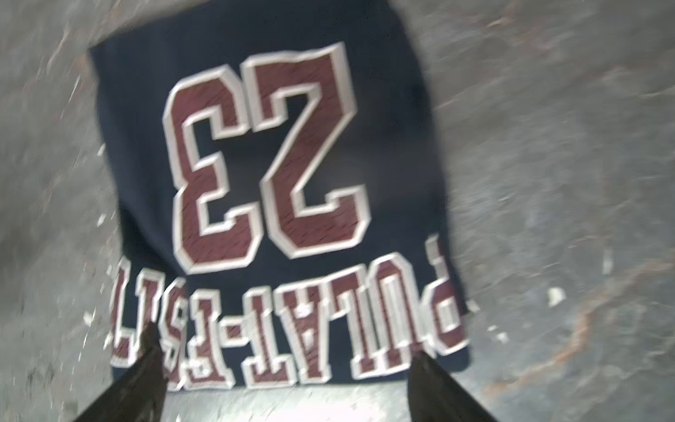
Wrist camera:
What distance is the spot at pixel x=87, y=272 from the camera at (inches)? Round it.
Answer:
8 in
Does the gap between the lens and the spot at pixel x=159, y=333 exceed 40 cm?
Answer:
no
